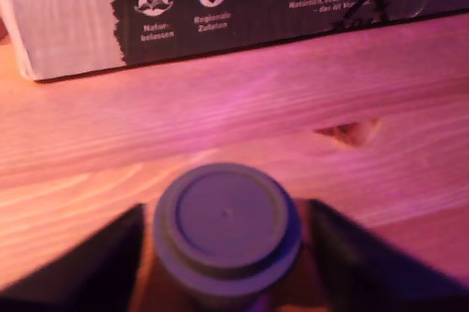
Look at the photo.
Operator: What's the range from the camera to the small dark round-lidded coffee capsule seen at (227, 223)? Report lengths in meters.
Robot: Depth: 0.098 meters.
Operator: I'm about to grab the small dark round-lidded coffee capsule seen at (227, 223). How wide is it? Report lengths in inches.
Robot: About 1.3 inches.
